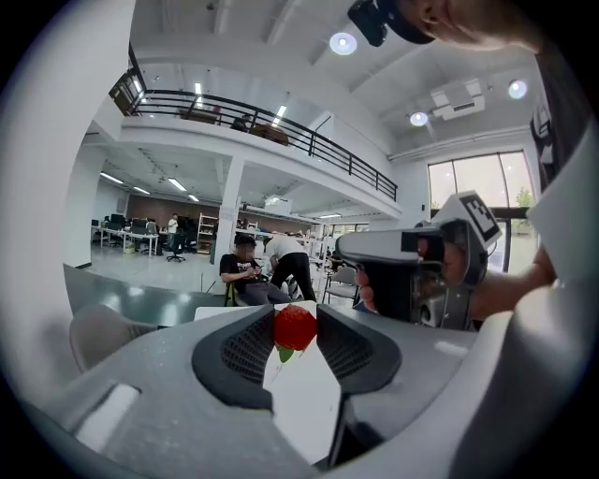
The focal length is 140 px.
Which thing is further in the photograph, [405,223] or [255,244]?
[405,223]

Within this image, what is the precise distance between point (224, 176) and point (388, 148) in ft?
19.651

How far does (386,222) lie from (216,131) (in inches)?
231.23

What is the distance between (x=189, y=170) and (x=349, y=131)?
4889 mm

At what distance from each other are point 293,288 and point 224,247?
1575 millimetres

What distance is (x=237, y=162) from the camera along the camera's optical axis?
82.42 inches

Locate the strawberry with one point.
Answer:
(294, 326)

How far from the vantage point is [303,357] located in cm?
40.2

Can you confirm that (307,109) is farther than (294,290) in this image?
Yes

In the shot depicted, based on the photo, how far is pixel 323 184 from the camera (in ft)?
9.529

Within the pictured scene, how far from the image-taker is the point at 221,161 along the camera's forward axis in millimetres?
2521

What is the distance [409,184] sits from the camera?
434.9cm

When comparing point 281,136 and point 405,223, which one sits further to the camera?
point 405,223

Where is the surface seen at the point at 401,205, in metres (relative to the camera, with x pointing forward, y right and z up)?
(4.584, 3.874, 1.212)

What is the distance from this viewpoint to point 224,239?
2.088 meters

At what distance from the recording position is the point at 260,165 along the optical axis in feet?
7.575

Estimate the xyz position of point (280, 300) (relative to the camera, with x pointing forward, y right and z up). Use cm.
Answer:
(152.7, -20.5, -72.6)

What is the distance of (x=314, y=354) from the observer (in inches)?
16.66
